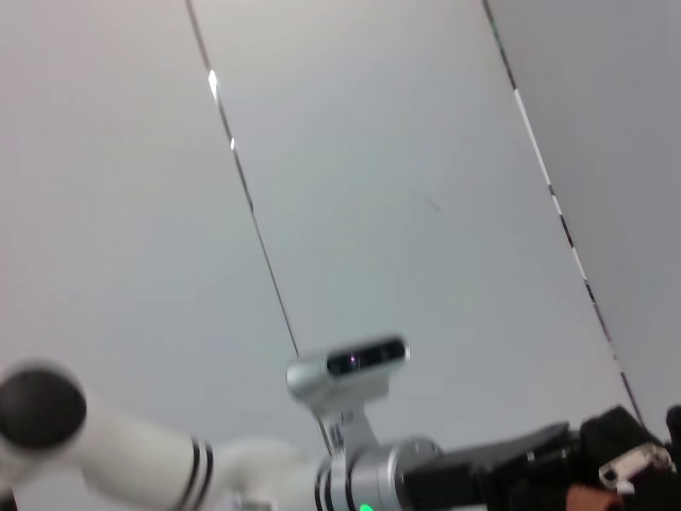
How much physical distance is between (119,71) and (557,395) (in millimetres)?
740

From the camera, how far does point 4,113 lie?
85.3 centimetres

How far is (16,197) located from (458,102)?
0.610 m

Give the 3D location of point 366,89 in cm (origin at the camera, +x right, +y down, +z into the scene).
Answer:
(2.7, -23.7, 91.5)

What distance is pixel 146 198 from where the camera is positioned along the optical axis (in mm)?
863

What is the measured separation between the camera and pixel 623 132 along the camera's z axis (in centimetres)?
79.7

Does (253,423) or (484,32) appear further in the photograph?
(484,32)

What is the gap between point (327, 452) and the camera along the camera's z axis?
33.34 inches

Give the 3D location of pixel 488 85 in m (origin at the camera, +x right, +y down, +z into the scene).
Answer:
(0.204, -0.247, 0.933)

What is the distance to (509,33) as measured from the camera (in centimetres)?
93.7

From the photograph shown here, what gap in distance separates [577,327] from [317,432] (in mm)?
387

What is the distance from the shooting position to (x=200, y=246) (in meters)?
0.864

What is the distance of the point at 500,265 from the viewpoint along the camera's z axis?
90.3cm

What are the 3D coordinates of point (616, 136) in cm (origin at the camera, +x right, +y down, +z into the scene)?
(33.4, -14.9, 80.7)

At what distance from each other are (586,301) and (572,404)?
142 mm

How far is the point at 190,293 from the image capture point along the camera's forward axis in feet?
2.806

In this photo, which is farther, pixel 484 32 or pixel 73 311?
pixel 484 32

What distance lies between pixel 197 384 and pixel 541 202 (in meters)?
0.535

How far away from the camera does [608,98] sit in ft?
2.640

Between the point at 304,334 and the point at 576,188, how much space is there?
0.421m
